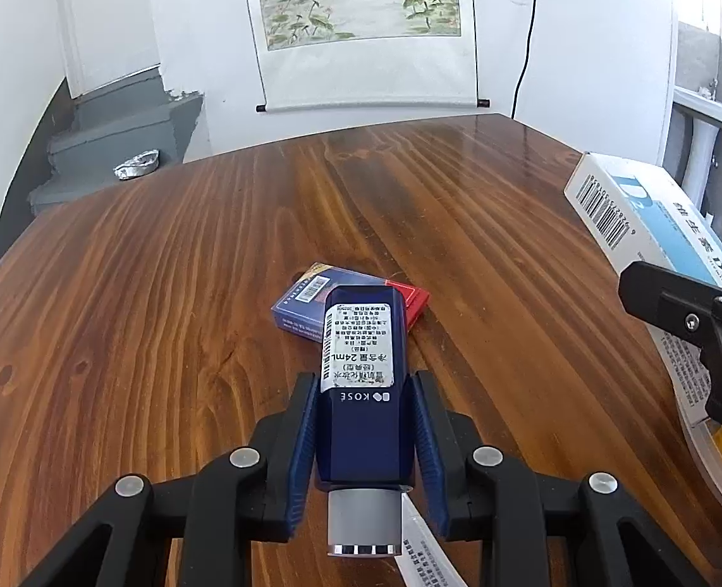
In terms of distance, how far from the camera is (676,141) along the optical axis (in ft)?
4.899

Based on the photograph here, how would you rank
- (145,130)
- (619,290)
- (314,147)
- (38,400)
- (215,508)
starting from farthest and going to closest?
(145,130) > (314,147) > (38,400) > (619,290) > (215,508)

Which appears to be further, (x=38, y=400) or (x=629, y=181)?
(x=38, y=400)

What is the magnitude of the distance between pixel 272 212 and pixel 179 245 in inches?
4.31

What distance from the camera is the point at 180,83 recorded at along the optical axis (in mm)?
1257

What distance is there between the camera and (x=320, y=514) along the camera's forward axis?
0.548ft

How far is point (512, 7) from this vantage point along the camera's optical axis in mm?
830

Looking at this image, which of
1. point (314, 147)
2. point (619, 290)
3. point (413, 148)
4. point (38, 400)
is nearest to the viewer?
point (619, 290)

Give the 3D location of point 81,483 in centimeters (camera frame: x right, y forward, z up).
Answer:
(-17.4, 17.4, -12.0)

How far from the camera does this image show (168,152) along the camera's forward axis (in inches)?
48.48

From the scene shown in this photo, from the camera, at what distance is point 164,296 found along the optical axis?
314 millimetres

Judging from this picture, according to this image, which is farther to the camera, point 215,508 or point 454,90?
point 454,90

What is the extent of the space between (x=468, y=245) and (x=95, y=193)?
657mm

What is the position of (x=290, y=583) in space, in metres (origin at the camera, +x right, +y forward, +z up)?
(-0.032, 0.139, -0.132)

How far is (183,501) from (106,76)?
2.045m

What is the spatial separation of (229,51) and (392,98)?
613 mm

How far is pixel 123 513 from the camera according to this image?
56 millimetres

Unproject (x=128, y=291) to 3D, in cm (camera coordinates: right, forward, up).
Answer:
(-22.4, 32.8, 0.1)

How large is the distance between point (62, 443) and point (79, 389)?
0.163 feet

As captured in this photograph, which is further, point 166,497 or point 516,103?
point 516,103

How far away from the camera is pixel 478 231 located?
35.0 centimetres

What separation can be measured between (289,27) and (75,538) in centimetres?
135.1

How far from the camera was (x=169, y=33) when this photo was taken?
1.118 meters
